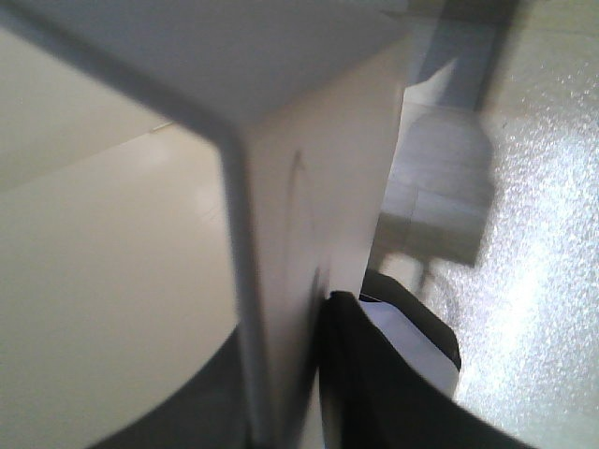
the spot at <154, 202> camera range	42 centimeters
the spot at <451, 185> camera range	72 centimeters
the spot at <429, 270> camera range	74 centimeters
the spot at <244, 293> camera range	8 centimeters
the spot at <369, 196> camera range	19 centimeters
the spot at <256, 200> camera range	7 centimeters
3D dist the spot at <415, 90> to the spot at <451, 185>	16 centimeters
